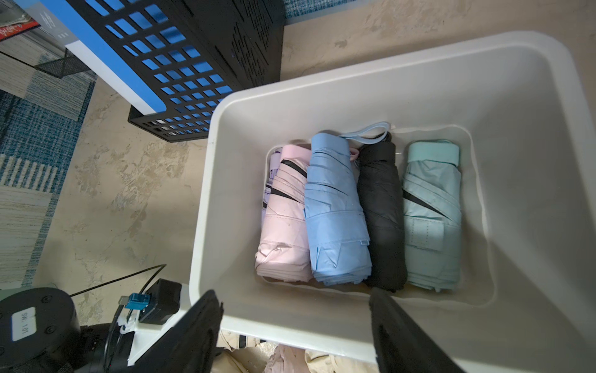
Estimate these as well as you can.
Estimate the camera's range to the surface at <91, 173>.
53.5 centimetres
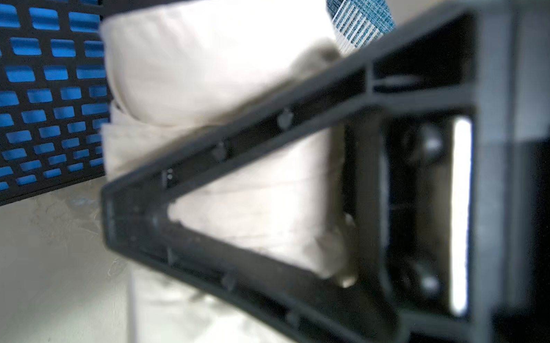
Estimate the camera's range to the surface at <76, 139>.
25.1 centimetres
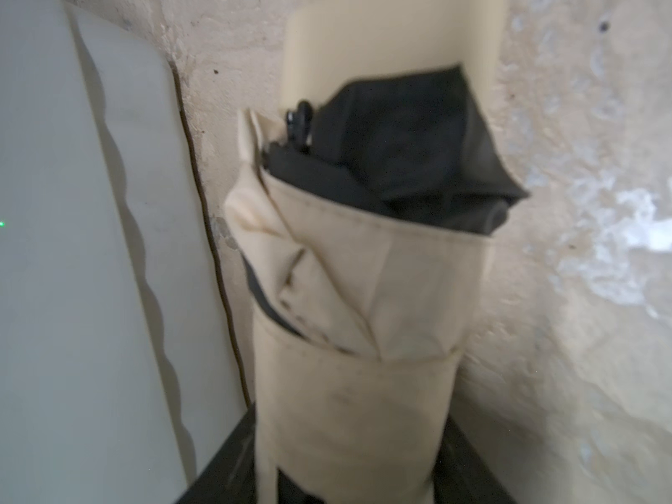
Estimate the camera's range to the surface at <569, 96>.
6.2 centimetres
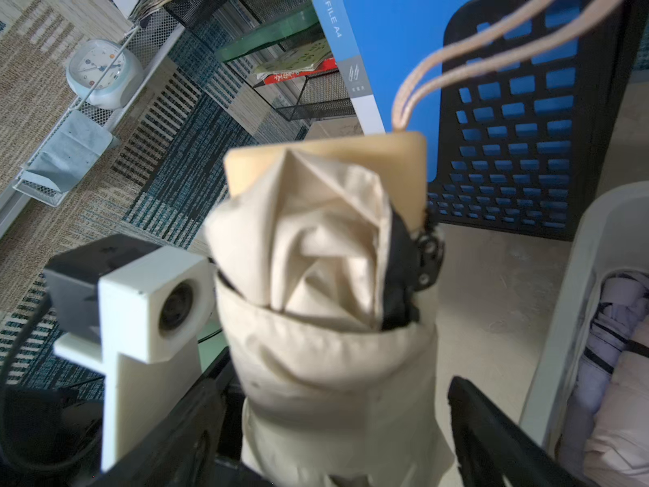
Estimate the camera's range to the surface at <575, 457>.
20.1 centimetres
